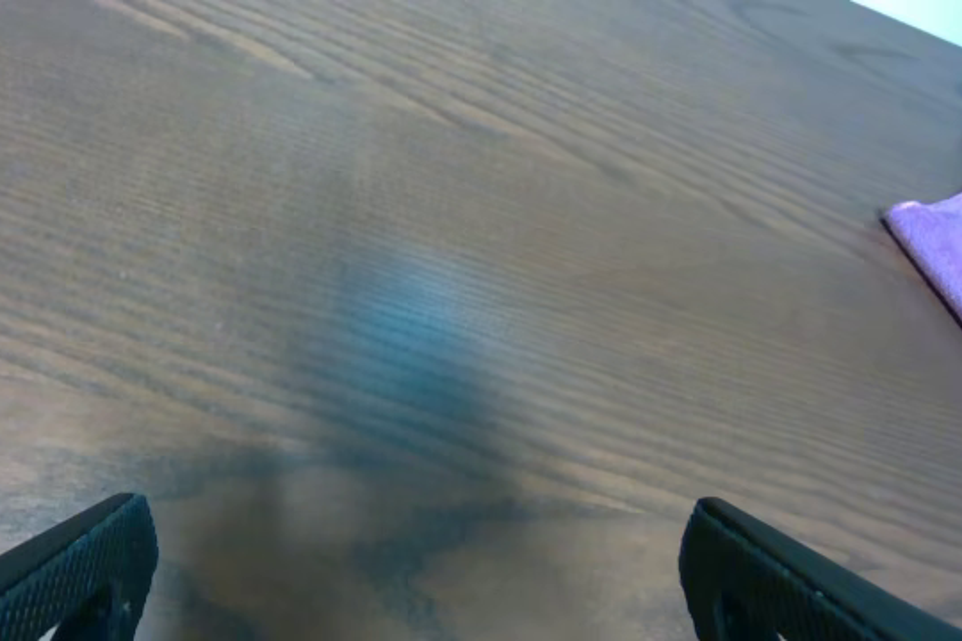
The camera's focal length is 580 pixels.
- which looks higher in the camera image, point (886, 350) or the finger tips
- point (886, 350)
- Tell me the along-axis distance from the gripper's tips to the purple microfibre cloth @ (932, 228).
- 0.276 m
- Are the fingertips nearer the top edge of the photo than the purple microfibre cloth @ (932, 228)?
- no
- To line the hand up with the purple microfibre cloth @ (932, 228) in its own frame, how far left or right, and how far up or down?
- right: 0.324 m, then down: 0.033 m
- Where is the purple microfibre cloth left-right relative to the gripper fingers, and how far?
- right: 0.324 m
